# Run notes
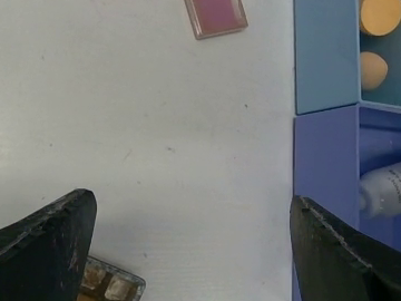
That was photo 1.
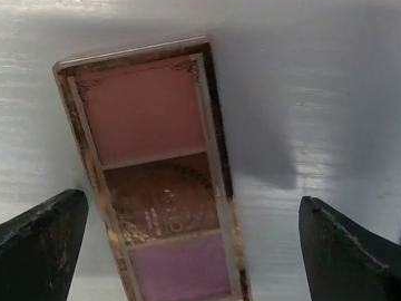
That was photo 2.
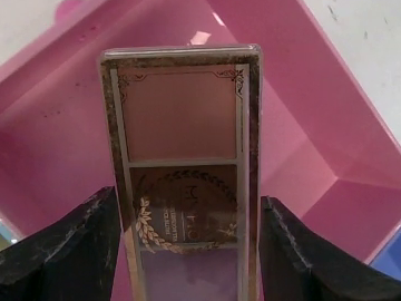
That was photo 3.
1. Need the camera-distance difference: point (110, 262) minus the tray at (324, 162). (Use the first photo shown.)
-2.0in
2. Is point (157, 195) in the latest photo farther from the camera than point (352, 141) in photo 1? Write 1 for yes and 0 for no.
0
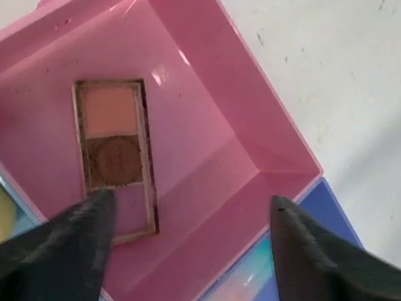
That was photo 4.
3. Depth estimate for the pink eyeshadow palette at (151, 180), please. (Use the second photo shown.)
5.7in
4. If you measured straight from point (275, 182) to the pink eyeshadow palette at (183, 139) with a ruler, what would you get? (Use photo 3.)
5.6in
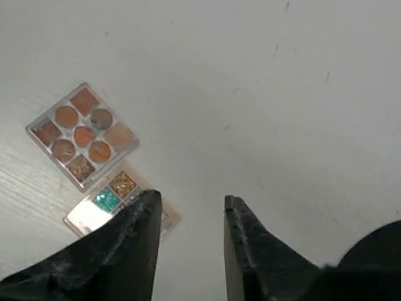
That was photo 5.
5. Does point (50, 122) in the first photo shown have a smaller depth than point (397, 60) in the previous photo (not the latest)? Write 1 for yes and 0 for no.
1
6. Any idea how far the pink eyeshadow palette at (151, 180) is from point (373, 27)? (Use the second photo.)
3.4in
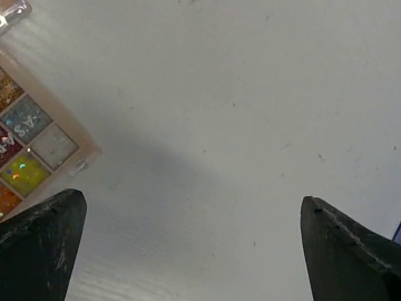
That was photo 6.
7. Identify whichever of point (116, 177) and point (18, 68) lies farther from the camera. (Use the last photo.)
point (116, 177)
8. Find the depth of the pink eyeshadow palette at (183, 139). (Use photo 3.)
5.1in
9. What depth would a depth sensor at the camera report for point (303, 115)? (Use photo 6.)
11.6in
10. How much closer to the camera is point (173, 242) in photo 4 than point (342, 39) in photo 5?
7.0in
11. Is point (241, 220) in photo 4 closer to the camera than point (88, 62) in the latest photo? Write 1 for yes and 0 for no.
0
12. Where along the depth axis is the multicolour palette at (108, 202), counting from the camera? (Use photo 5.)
14.5in
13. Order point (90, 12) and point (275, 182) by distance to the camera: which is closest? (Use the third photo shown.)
point (90, 12)
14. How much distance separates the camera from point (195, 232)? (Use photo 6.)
10.8in
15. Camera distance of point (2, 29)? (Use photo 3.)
8.4in
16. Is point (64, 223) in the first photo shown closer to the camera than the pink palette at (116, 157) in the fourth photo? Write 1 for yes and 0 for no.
1
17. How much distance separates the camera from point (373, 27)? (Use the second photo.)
5.3in
